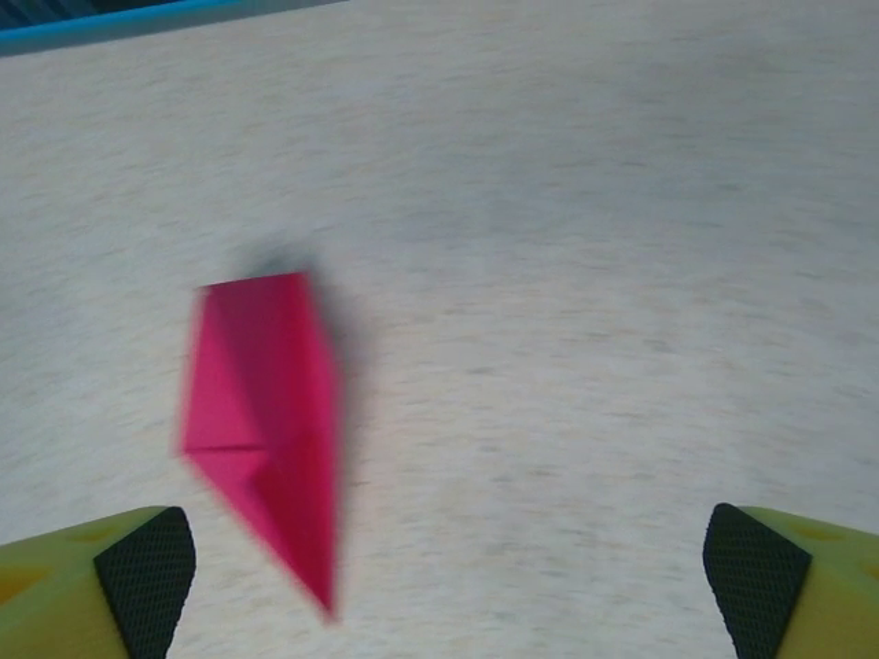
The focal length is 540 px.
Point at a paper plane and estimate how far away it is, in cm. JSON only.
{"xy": [261, 418], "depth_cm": 28.5}
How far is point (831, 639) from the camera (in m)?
0.06
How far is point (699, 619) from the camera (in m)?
0.26
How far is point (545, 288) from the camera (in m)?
0.32
